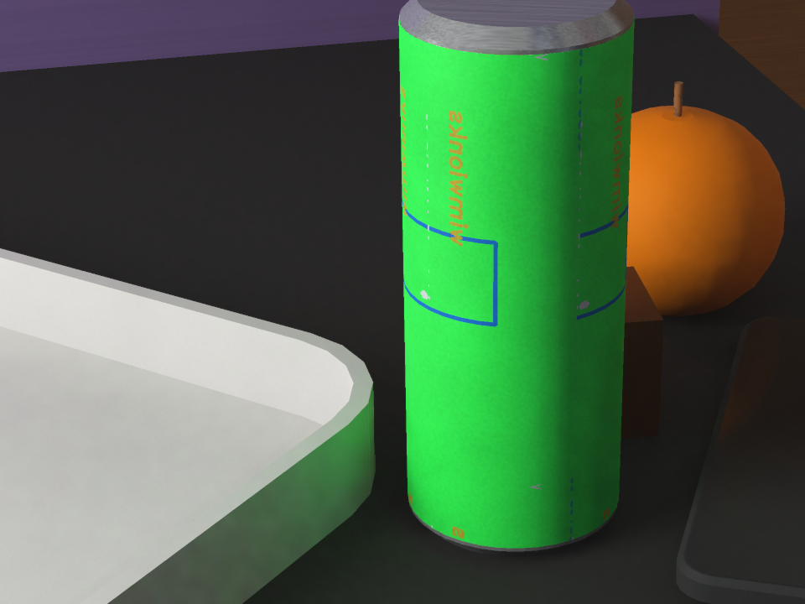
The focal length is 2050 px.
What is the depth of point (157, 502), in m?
0.52
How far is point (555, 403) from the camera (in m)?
0.48
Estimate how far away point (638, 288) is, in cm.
55.5
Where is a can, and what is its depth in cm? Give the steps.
Position in the image: (515, 266)
Edges: (403, 278), (625, 278)
Span in pixels = 625 - 403 = 222 px
Physical span ≈ 5.2 cm
Distance from the camera = focal length × physical span / span in pixels = 2050 × 5.2 / 222 = 48.0 cm
